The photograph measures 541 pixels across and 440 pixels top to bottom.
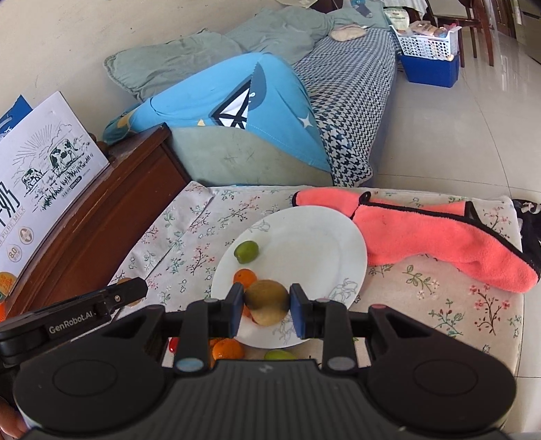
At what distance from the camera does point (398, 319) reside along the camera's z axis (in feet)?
0.247

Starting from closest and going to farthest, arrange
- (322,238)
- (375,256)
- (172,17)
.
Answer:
1. (375,256)
2. (322,238)
3. (172,17)

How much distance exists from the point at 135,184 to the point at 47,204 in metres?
0.189

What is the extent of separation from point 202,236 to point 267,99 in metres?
0.261

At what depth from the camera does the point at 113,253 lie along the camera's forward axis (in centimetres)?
42.2

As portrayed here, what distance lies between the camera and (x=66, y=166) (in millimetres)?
367

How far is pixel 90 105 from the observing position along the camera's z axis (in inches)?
24.74

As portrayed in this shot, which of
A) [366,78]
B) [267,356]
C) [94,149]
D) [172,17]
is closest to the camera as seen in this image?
[267,356]

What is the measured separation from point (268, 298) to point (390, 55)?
1.541 metres

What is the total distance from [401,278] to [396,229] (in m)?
0.055

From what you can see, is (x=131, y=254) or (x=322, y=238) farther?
(x=131, y=254)

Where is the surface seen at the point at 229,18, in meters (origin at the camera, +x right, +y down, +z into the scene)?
(-0.214, -1.094, 1.064)

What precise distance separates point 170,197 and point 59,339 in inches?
18.45

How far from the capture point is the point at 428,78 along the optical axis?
4.022 feet

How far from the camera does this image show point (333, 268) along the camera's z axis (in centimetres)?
28.9

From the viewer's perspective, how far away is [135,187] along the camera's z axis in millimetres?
458

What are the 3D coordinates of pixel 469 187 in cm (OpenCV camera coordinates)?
(67.0, -11.6, 66.8)

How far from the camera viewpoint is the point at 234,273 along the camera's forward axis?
346 millimetres

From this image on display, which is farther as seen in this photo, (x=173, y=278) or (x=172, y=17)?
(x=172, y=17)

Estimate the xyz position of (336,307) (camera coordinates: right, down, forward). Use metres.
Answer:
(0.025, 0.033, 0.090)

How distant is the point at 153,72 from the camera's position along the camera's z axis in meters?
0.651

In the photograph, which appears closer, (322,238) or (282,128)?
(322,238)

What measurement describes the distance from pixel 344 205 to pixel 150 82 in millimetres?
688
